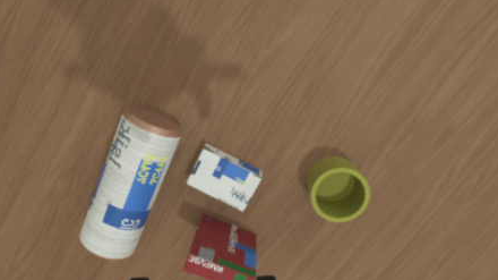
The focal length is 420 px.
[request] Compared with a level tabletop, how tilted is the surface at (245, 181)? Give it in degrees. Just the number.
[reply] 0
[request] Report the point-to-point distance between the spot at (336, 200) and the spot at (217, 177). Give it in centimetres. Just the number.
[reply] 11.4
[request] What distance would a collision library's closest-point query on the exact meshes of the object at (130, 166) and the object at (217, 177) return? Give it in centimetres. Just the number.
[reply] 2.0
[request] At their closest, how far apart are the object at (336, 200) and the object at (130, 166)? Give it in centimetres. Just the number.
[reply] 12.0
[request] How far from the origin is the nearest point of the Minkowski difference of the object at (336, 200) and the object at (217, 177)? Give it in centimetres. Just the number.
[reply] 4.2
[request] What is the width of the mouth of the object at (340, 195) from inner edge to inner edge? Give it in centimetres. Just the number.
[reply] 4.1
